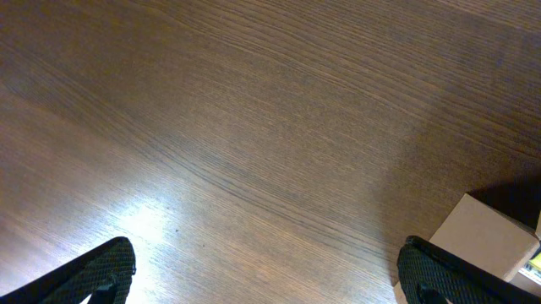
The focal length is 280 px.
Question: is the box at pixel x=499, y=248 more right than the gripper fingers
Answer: yes

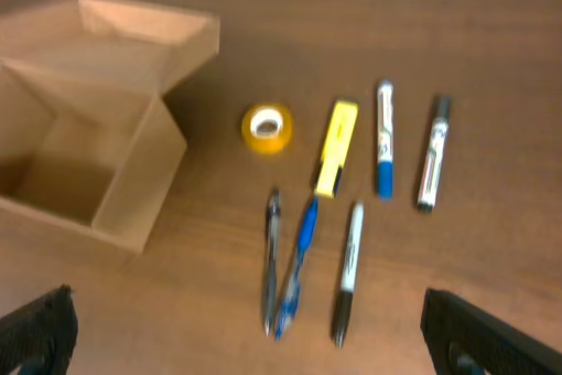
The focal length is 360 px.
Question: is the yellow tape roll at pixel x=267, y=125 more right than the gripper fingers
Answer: yes

